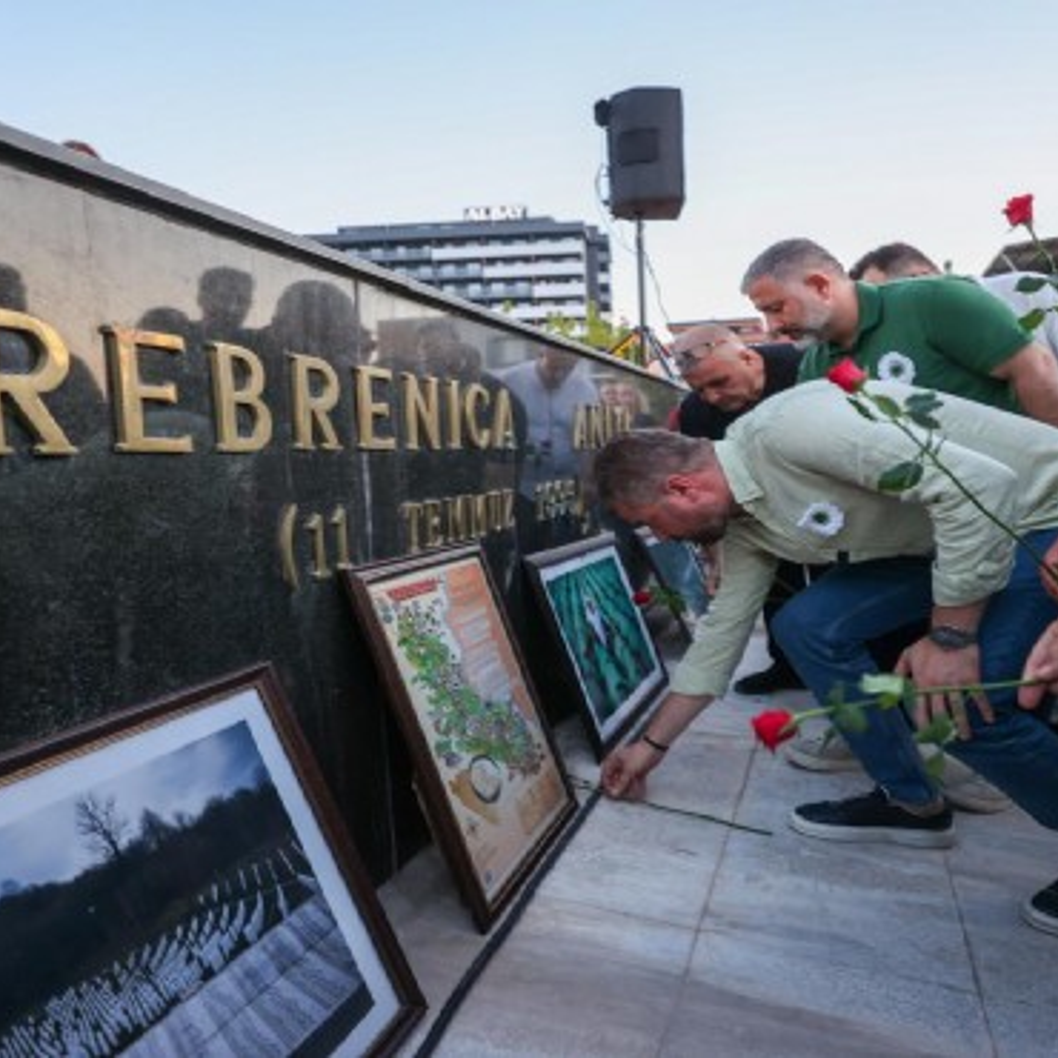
Question: The surface at x=4, y=250 vs the black sneaker at pixel x=873, y=822, which is nearer the lens?
Answer: the surface at x=4, y=250

Question: How far is the surface at x=41, y=393 from me, looking through this camera?
Answer: 3.7 ft

Question: What's the extra depth of the surface at x=993, y=742 beyond the surface at x=4, y=599?
Answer: 1.7 ft

Question: depth of the framed photograph at pixel x=467, y=719
Answer: 5.7 ft

Question: How far from the black sneaker at pixel x=873, y=822 is the surface at x=993, y=742?
Answer: 1.2 ft

Question: How far is the framed photograph at pixel x=467, y=719 located from the surface at x=41, y=393?
Answer: 2.8 ft

